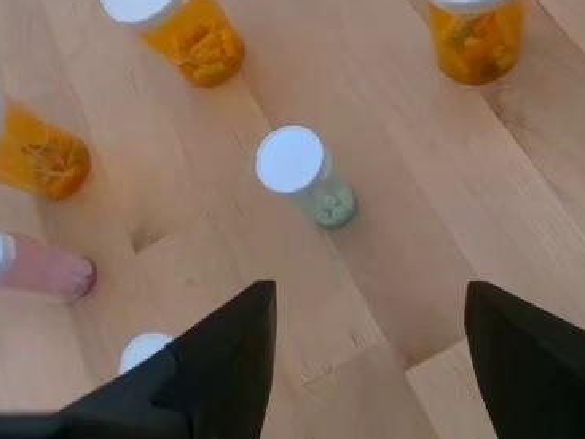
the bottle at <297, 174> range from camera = 18.5 centimeters
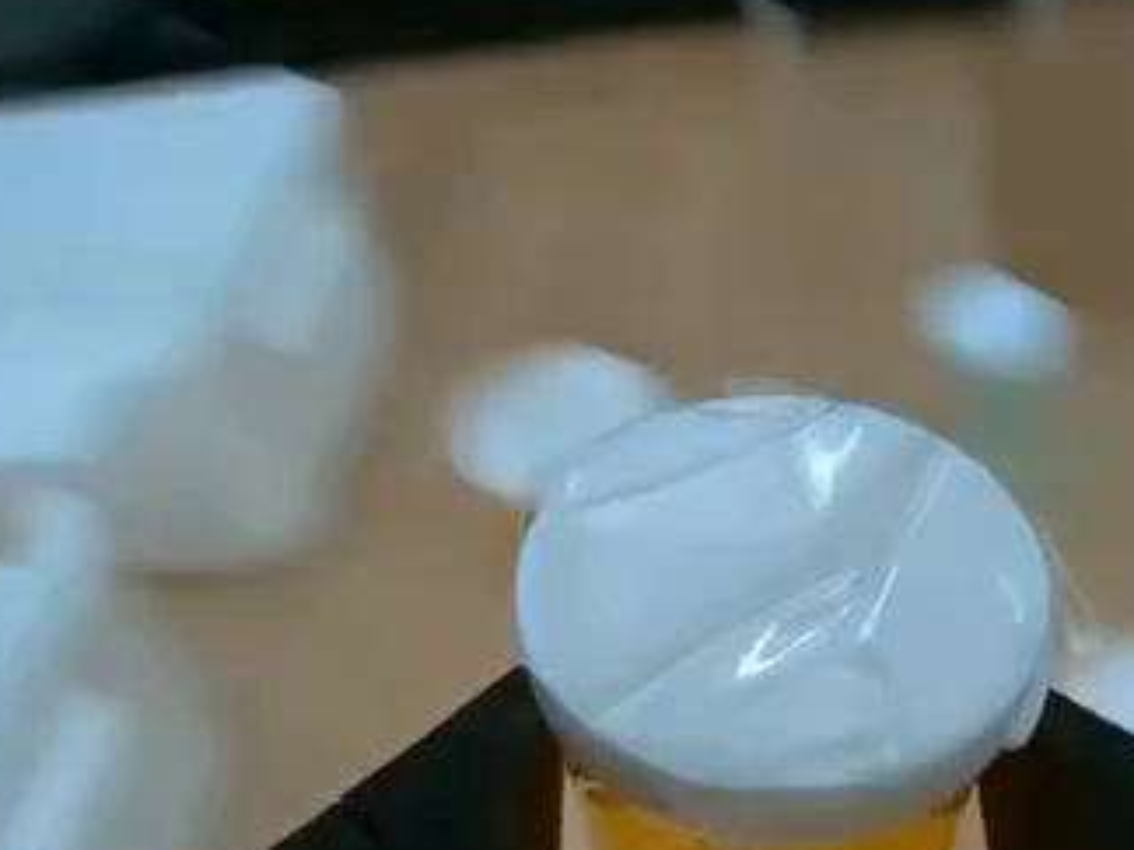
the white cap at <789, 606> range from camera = 9.1 centimeters
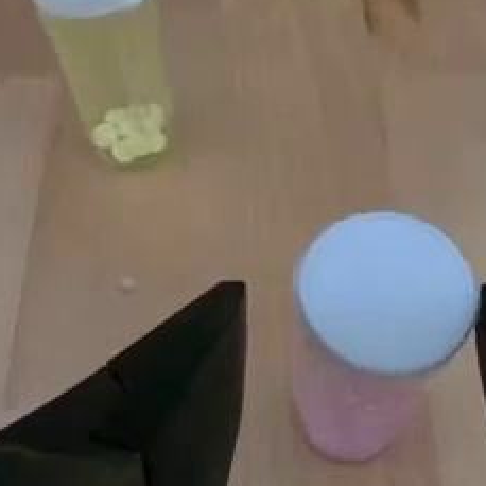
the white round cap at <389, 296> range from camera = 9.9 centimeters
